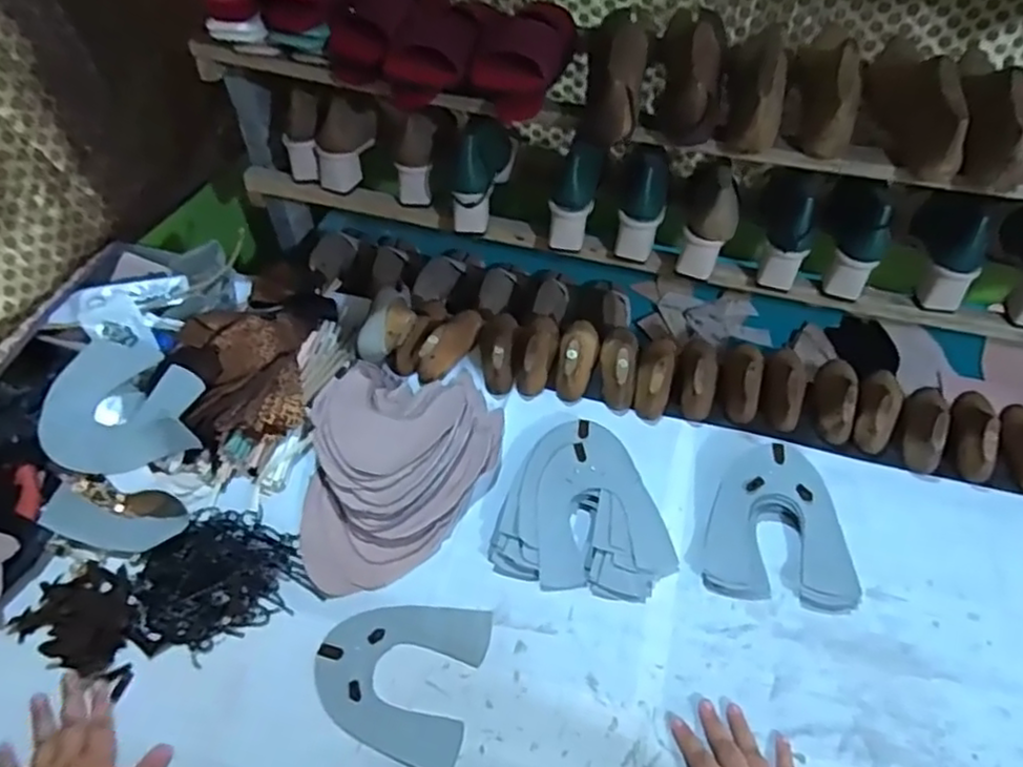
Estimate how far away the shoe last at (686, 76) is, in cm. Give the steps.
Opposite edges: (696, 7), (681, 145)
True size ≈ 16.2 cm
Size in pixels = √((696 - 681)² + (145 - 7)²) = 139 px
Focal length ≈ 690 px
Depth = focal length · true size / size in pixels = 690 · 16.2 / 139 = 80.4 cm
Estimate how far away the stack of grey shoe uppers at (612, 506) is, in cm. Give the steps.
Opposite edges: (488, 548), (675, 550)
True size ≈ 21.5 cm
Size in pixels = √((675 - 488)² + (550 - 548)²) = 187 px
Depth = focal length · true size / size in pixels = 690 · 21.5 / 187 = 79.3 cm
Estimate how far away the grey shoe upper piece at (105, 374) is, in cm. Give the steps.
Opposite edges: (38, 442), (200, 443)
True size ≈ 19.7 cm
Size in pixels = √((200 - 38)² + (443 - 442)²) = 162 px
Depth = focal length · true size / size in pixels = 690 · 19.7 / 162 = 83.9 cm
